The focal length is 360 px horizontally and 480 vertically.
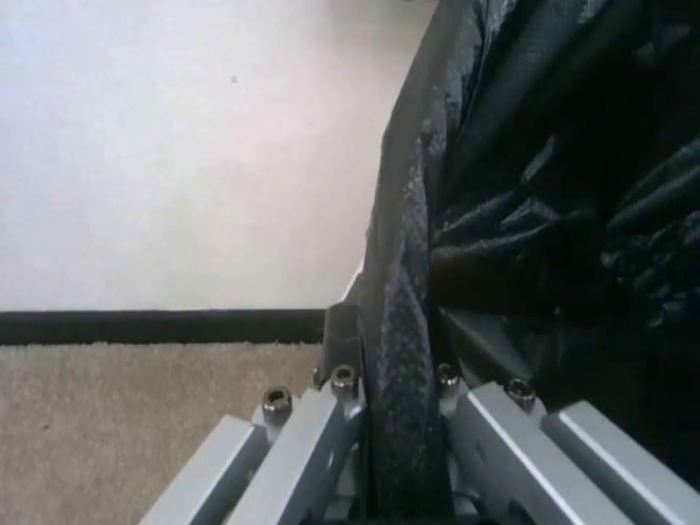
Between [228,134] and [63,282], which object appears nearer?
[228,134]

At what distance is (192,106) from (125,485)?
36.5 cm

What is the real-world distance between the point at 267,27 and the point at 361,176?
0.534 feet

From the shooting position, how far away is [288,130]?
39.2 cm

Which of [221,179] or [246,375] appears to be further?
[246,375]

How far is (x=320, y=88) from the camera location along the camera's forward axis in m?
0.371

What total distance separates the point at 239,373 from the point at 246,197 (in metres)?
0.223

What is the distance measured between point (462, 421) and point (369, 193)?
370 millimetres

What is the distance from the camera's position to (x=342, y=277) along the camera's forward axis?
20.73 inches

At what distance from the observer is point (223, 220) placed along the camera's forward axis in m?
0.456

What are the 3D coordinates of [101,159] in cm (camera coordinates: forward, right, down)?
(39.6, -27.8, -9.0)

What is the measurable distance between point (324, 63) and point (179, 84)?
0.480 feet

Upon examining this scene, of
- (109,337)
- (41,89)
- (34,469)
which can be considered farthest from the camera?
(109,337)

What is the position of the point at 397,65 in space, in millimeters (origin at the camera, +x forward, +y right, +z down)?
(366, 50, -155)

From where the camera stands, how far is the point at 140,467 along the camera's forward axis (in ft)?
1.517

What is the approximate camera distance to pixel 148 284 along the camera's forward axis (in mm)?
510

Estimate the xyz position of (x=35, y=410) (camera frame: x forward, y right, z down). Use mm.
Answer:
(492, -439, 152)

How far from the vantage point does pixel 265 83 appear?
0.361 meters

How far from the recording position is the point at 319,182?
1.422ft

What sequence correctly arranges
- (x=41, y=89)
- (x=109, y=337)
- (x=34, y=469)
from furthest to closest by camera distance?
1. (x=109, y=337)
2. (x=34, y=469)
3. (x=41, y=89)

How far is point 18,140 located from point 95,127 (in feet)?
0.272

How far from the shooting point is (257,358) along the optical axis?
1.861 ft

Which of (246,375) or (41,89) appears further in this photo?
(246,375)
